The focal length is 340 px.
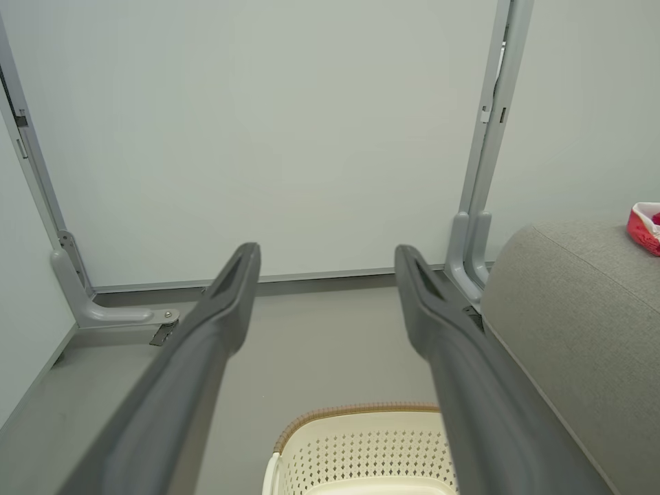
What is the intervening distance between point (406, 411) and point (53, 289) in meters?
0.684

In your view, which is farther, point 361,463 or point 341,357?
point 341,357

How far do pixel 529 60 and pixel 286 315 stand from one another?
822mm

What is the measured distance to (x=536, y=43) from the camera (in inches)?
28.32

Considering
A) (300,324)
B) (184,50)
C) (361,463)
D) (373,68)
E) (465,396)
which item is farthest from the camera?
(300,324)

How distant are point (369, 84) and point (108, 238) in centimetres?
68.5

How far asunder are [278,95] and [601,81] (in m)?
0.758

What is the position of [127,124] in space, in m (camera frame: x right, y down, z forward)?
(-0.411, -0.251, 0.656)

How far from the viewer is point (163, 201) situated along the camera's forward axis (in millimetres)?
745

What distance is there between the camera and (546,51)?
73.1 cm

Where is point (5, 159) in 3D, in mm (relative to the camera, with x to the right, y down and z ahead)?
(-537, -146, 514)

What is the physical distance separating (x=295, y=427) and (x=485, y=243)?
719 mm

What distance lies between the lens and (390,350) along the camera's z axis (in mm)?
780

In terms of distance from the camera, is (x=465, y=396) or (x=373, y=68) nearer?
(x=465, y=396)

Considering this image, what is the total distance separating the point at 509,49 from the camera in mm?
719

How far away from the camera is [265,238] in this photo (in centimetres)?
82.9

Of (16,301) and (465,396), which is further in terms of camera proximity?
(16,301)

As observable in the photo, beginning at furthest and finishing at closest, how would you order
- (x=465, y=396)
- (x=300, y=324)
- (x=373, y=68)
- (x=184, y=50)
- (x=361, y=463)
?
(x=300, y=324) > (x=373, y=68) > (x=184, y=50) > (x=361, y=463) > (x=465, y=396)

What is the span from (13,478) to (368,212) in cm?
84.5

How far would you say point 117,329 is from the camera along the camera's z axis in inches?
29.59

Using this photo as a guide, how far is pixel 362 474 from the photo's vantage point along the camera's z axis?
1.722 feet

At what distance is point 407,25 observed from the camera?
66.3cm

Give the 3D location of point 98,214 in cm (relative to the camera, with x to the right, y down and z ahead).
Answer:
(-52.2, -7.3, 73.2)
